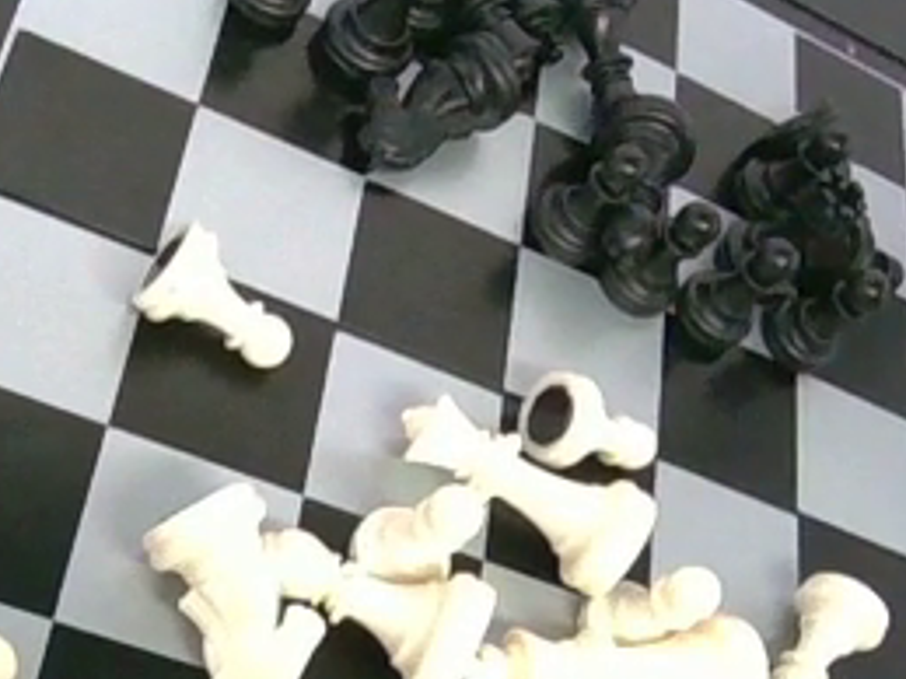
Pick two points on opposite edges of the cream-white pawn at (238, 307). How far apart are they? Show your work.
Real size ≈ 2.4 cm
Opposite edges: (154, 260), (291, 338)
Size in the image = sqrt((291 - 154)^2 + (338 - 260)^2) = 158 px
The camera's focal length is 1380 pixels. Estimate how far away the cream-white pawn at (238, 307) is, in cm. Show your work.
Depth = focal length * real size / size in the image = 1380 * 2.4 / 158 = 21.0 cm
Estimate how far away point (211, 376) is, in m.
0.21
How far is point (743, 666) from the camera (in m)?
0.21
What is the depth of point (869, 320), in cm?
28.1
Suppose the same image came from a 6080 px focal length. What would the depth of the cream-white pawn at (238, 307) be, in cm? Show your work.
Depth = focal length * real size / size in the image = 6080 * 2.4 / 158 = 92.4 cm
